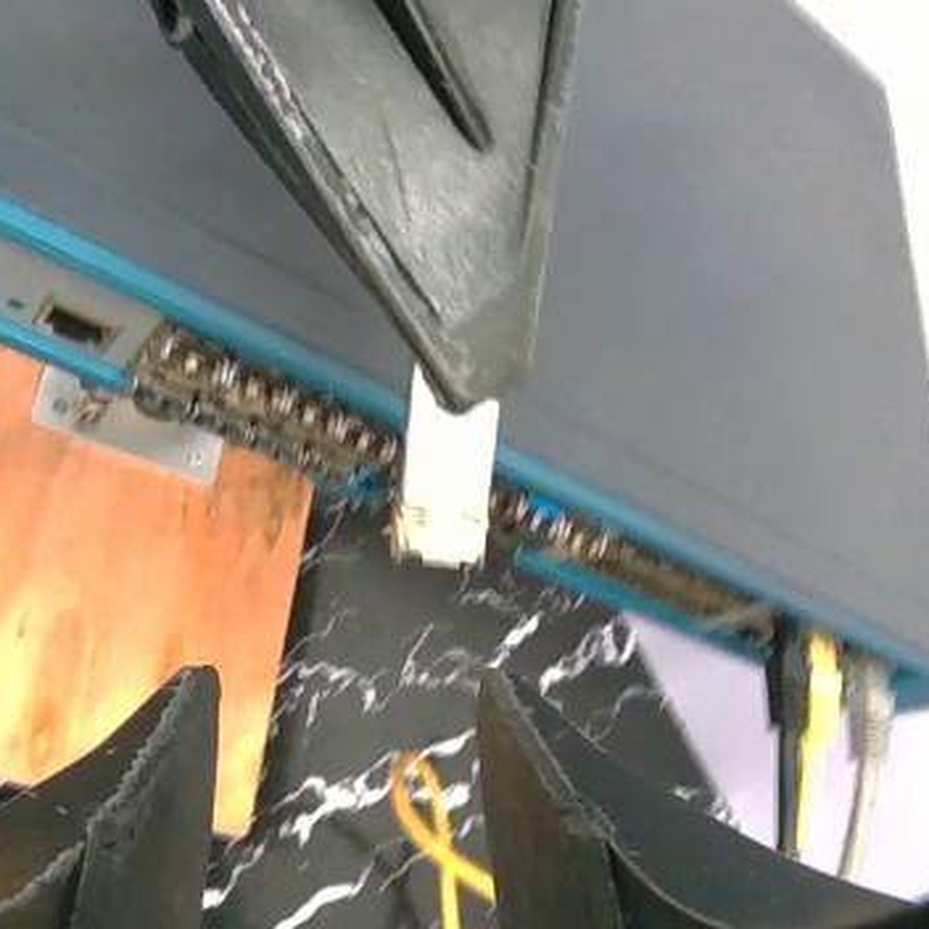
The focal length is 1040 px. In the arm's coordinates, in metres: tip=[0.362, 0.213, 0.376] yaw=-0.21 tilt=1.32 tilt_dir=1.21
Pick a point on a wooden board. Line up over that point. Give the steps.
Wooden board: pixel (17, 576)
Going straight down, the gripper lands at: (235, 750)
Gap right in the picture ≈ 0.013 m (measured in the arm's xy plane; from this camera angle, the point appears left of the landing spot)
Gap up in the picture ≈ 0.145 m
Picture right, in the arm's axes = (cos(yaw), sin(yaw)) = (cos(-0.21), sin(-0.21)) = (0.978, -0.208)
Picture up, in the arm's axes = (-sin(yaw), cos(yaw)) = (0.208, 0.978)
Move = gap right × picture right + gap up × picture up = 0.013 × (0.978, -0.208) + 0.145 × (0.208, 0.978) = (0.043, 0.139) m
Target = tip + move = (0.362, 0.213) + (0.043, 0.139) = (0.405, 0.352) m
Distance to move = √(0.043² + 0.139²) = 0.145 m
Lined up to begin with (within 0.02 m)? 0.145 ≥ 0.02, so no
